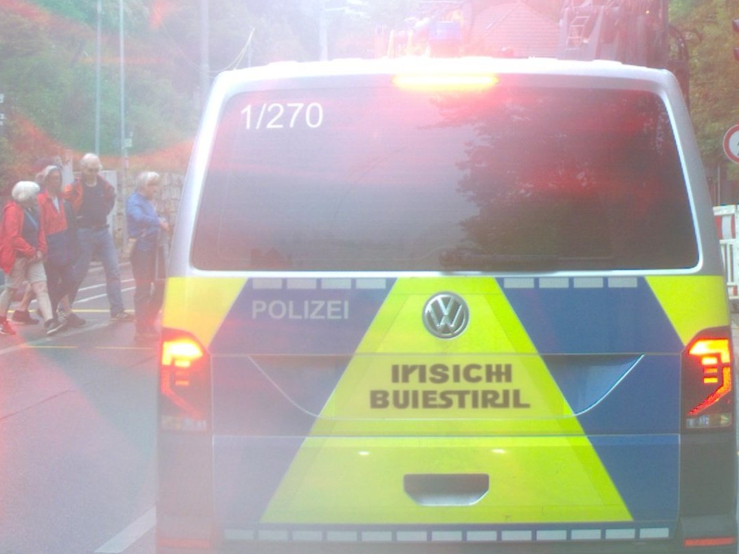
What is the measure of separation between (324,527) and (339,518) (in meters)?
0.05

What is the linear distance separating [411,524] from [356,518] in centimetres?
17

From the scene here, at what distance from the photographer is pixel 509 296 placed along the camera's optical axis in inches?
275

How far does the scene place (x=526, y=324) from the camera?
6999mm

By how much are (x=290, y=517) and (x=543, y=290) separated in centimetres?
101

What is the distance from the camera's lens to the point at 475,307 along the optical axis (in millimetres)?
6980

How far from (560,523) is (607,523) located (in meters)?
0.14

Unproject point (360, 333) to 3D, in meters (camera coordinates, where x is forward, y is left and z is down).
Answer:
(7.02, 0.03, 0.17)

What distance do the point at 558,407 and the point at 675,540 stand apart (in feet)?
1.72

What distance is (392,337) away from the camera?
7003mm

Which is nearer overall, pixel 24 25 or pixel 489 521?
pixel 489 521

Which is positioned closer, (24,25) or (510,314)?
(510,314)

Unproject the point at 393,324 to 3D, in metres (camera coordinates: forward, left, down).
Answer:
(7.01, -0.07, 0.14)

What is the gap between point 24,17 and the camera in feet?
144

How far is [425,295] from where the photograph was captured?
6.99 meters

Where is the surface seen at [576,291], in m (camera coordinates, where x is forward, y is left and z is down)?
(6.98, -0.61, 0.04)

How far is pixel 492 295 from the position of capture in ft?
22.9

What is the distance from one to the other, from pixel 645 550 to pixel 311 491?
1012 mm

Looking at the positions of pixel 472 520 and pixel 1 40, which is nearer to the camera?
pixel 472 520

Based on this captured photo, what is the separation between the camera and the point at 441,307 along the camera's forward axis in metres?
6.98

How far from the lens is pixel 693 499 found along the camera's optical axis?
7004mm
